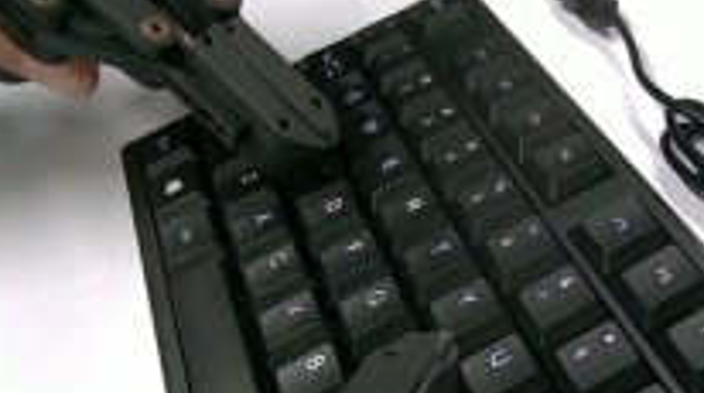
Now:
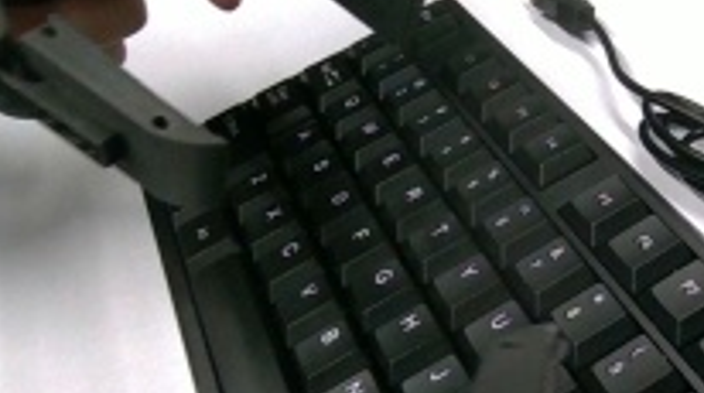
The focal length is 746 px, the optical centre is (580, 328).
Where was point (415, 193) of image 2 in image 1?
[415, 203]
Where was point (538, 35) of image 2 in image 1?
[556, 28]
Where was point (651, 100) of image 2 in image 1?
[674, 109]
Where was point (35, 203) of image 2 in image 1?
[17, 187]
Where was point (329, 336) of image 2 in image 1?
[314, 362]
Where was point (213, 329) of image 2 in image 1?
[191, 345]
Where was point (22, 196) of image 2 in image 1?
[4, 179]
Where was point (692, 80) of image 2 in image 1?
out of view
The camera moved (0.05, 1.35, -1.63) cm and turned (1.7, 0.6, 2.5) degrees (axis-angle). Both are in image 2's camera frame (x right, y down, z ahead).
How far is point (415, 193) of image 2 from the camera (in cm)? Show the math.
In image 1: (415, 203)
Lens distortion: small
Without the rotation = (415, 203) rotated by (-1.7, -0.6, -2.5) degrees = (403, 233)
Disparity in y = 233 − 193 = 40 px
Pixels from centre = 233 − 328 = -95 px
Depth = (focal length × move down − pixels from centre × move ahead) ÷ disparity = (746 × 1.35 − (-95) × (-1.63)) ÷ 40 = (1007.1 − 154.85) ÷ 40 = 852.25 ÷ 40 = 21.3 cm
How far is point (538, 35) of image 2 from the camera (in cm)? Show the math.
In image 1: (556, 28)
Lens distortion: small
Without the rotation = (556, 28) rotated by (-1.7, -0.6, -2.5) degrees = (536, 55)
Disparity in y = 55 − 35 = 20 px
Pixels from centre = 55 − 328 = -273 px
Depth = (focal length × move down − pixels from centre × move ahead) ÷ disparity = (746 × 1.35 − (-273) × (-1.63)) ÷ 20 = (1007.1 − 444.99) ÷ 20 = 562.11 ÷ 20 = 28.1 cm
